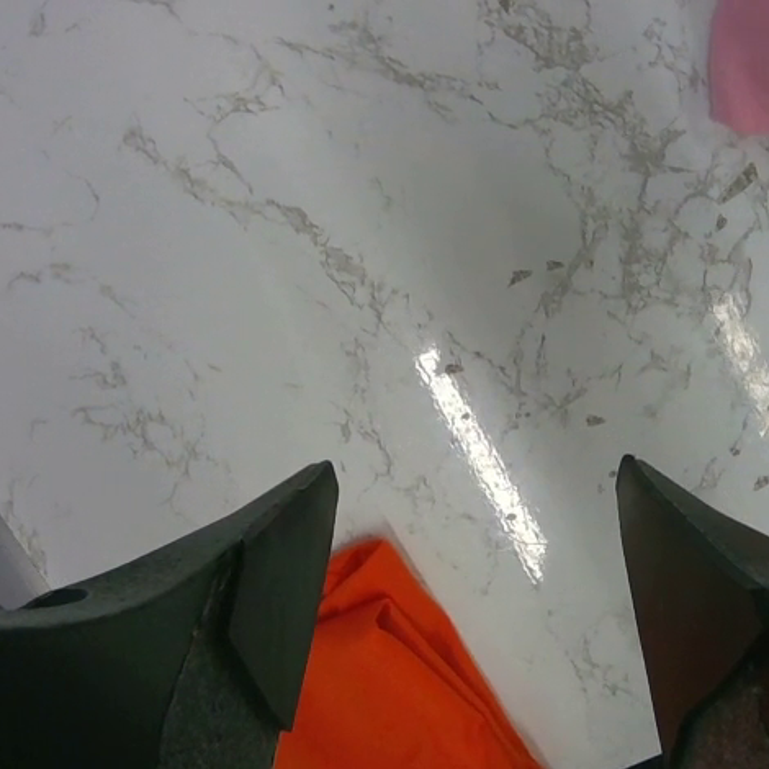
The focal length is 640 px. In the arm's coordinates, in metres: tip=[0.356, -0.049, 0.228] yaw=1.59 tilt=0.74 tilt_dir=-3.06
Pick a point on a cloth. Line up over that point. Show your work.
Cloth: at (400, 707)
Where the gripper would land: (500, 374)
Error right in the image ≈ -0.059 m
Error up in the image ≈ -0.190 m
Image right, in the arm's axes = (cos(yaw), sin(yaw)) = (cos(1.59), sin(1.59)) = (-0.019, 1.000)
Image up, in the arm's axes = (-sin(yaw), cos(yaw)) = (-1.000, -0.019)
Move = error right * image right + error up * image up = -0.059 * (-0.019, 1.000) + (-0.190) * (-1.000, -0.019) = (0.191, -0.055) m
New position = tip + move = (0.356, -0.049) + (0.191, -0.055) = (0.547, -0.104) m
Length of the move = sqrt(0.191^2 + (-0.055)^2) = 0.199 m
Lined up to begin with (within 0.02 m)? 0.199 >= 0.02, so no
